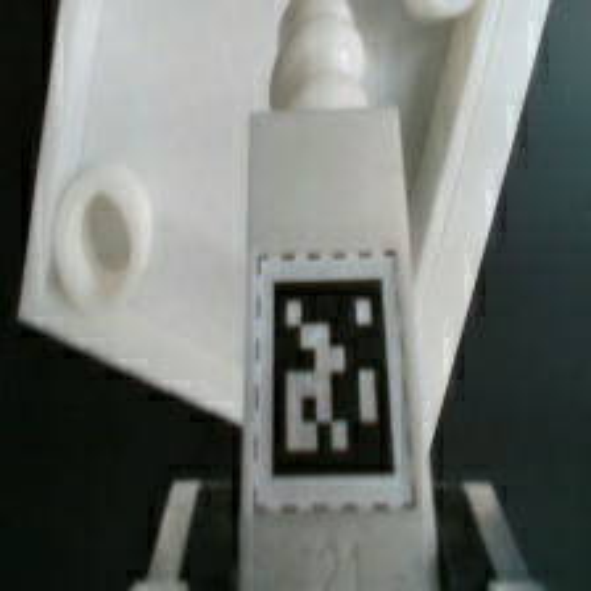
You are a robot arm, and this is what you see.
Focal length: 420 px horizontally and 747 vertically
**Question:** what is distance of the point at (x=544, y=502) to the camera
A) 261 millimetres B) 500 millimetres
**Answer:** A)

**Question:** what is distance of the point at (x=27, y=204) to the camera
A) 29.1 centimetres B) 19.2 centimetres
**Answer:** B)

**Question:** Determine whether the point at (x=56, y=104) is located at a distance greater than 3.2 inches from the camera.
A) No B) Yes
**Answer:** B)

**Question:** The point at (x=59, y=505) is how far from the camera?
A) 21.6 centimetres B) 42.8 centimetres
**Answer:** A)

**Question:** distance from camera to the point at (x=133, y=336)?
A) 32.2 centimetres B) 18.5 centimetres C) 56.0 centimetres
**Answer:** B)

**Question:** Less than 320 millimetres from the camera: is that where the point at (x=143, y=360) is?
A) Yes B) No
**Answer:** A)

